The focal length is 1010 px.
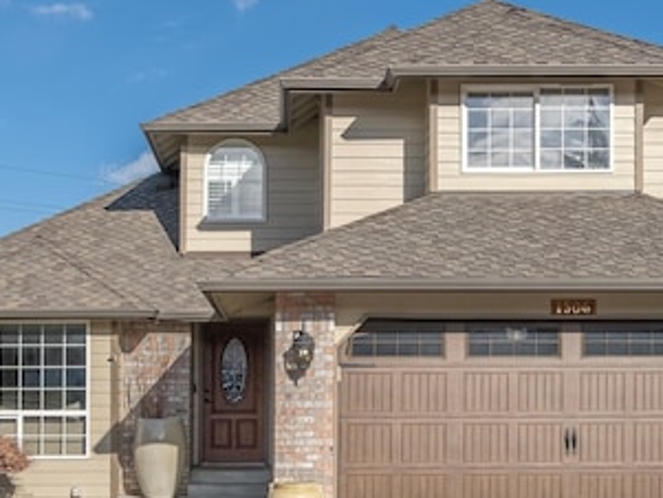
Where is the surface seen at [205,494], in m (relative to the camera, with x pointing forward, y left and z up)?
(14.68, 1.79, -3.54)

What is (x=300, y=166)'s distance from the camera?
16347 mm

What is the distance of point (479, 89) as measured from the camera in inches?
533

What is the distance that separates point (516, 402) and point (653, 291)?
2.03 metres

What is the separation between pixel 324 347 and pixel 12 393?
5117 mm

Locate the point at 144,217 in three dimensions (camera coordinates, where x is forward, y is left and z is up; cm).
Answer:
(1804, 320, 54)

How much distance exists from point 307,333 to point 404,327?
1.17 m

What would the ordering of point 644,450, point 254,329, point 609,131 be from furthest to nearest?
point 254,329 → point 609,131 → point 644,450

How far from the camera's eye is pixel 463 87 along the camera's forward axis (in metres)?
13.5

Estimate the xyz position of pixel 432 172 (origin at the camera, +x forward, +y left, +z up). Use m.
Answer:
(13.59, -1.37, 1.02)

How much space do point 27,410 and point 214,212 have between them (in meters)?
4.27

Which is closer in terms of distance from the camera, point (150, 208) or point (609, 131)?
point (609, 131)

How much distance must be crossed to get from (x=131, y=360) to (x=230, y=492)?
238cm

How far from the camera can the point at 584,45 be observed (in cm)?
1393

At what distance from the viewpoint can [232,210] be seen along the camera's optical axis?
1650 centimetres

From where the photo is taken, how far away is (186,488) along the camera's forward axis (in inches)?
581

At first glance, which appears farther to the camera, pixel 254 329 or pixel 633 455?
pixel 254 329

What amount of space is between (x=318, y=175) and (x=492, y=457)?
630 centimetres

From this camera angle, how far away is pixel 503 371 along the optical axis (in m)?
11.6

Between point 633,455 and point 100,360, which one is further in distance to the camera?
point 100,360

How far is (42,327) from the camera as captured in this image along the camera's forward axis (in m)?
14.3

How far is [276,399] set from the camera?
11498 millimetres

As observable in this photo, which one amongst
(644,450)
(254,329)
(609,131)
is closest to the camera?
(644,450)
